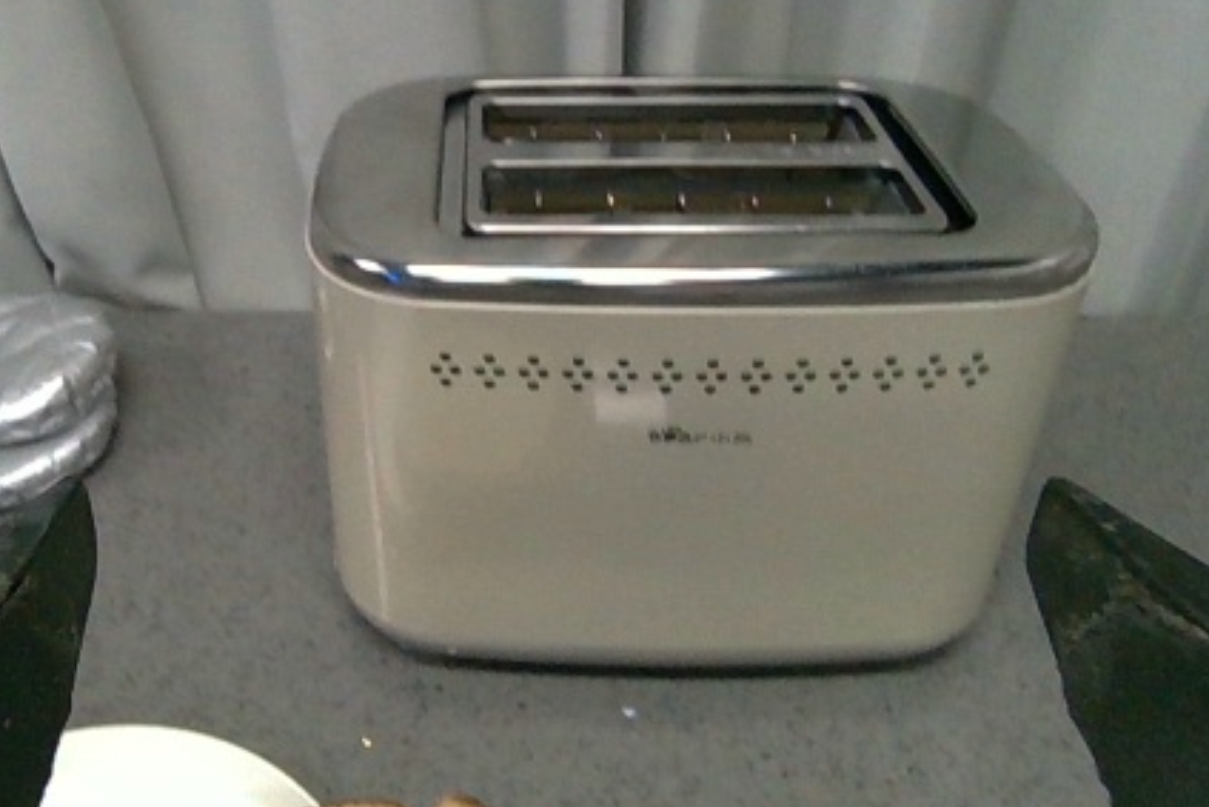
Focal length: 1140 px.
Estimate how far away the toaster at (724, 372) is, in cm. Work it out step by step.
Actual size ≈ 23.1 cm
Endpoints: (323, 372), (1056, 372)
Apparent size = 1056 − 323 = 733 px
Distance = focal length × actual size ÷ apparent size = 1140 × 23.1 ÷ 733 = 35.9 cm
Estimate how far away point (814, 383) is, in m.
0.34
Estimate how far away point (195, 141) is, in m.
0.62
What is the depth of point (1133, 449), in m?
0.53
